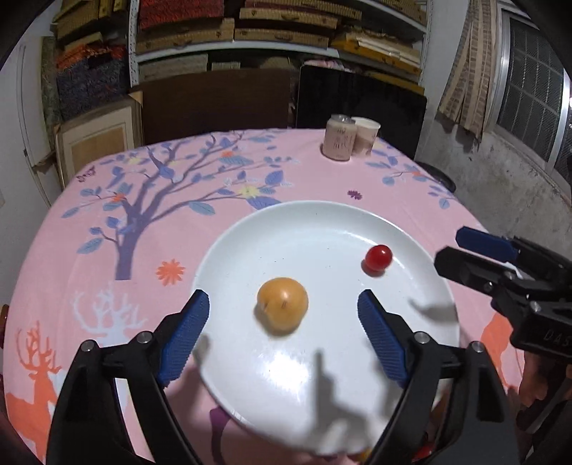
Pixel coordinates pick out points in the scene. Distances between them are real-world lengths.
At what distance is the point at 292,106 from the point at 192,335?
1.32m

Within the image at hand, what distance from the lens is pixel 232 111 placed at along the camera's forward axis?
1.06 m

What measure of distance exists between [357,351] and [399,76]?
171.3 centimetres

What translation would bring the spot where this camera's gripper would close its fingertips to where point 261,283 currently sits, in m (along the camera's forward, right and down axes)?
(0.078, -0.021, 0.012)

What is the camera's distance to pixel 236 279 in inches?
7.97

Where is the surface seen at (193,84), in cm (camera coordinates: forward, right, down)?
(89.7, -47.5, -80.0)

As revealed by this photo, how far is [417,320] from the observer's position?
0.19 metres

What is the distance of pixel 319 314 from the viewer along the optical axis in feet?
0.64

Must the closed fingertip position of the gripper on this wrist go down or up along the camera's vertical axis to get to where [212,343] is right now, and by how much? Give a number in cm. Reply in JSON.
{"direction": "down", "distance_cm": 4.8}

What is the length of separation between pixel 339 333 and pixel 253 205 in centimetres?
20.5

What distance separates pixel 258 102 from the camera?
1.06 metres

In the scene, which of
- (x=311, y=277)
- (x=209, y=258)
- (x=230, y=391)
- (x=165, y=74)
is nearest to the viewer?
(x=230, y=391)

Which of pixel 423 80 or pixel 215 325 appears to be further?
pixel 423 80

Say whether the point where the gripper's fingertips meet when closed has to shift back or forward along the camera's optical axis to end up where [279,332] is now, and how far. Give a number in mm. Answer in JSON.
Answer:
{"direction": "forward", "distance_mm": 46}

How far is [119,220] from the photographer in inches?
10.14

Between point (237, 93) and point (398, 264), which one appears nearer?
point (398, 264)

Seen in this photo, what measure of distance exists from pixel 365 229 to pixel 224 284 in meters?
0.18

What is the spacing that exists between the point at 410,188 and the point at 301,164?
0.23 m

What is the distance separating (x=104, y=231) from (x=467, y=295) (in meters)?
0.52

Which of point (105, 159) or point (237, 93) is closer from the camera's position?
point (105, 159)

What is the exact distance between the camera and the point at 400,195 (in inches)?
14.51

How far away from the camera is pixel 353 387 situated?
0.14 metres

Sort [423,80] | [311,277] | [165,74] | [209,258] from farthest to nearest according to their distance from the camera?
[423,80] > [165,74] > [311,277] > [209,258]

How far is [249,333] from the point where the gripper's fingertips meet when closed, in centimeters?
6.9

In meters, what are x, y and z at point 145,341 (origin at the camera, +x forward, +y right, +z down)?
(0.067, -0.054, 0.041)

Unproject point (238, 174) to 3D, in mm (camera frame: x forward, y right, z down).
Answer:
(366, -76, -106)

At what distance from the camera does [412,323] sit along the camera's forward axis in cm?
18.7
